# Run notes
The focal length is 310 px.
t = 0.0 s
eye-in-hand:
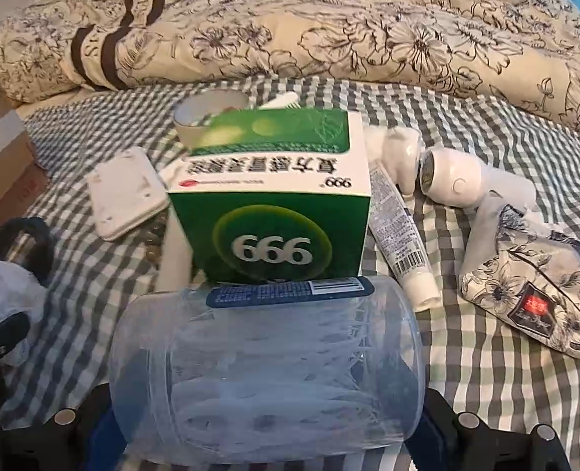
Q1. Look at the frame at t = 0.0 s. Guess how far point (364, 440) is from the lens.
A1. Point (364, 440) sits about 7 cm away.

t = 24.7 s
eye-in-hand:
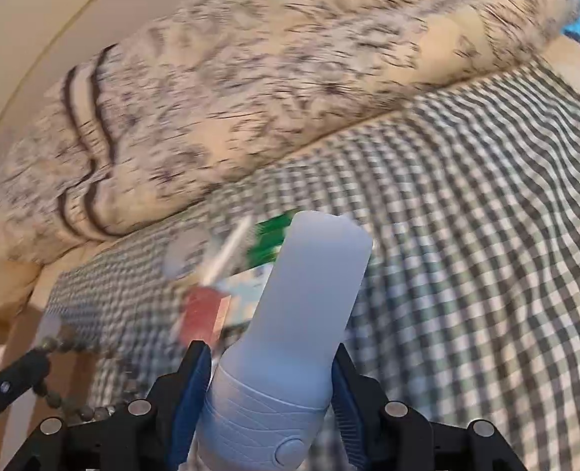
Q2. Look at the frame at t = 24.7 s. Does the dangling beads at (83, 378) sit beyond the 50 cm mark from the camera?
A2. Nope.

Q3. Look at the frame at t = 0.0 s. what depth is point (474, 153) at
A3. It's about 25 cm away.

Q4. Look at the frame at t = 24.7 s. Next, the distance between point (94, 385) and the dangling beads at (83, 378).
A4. My estimate is 2 cm.

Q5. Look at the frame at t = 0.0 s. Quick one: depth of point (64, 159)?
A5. About 32 cm.

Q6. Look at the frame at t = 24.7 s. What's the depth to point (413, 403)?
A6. 17 cm from the camera.

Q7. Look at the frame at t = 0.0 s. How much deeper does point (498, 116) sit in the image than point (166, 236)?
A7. by 8 cm

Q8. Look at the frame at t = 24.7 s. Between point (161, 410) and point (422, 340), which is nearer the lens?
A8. Point (161, 410).

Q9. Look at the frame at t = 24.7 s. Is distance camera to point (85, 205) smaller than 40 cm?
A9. Nope.

